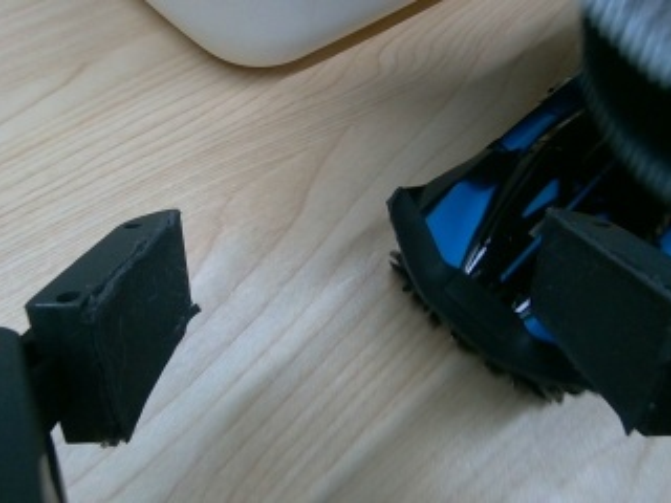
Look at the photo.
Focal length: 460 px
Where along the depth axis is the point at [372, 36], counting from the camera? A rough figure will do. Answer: 0.21 m
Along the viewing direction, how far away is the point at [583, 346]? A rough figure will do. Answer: 0.09 m
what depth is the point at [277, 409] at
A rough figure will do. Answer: 0.12 m
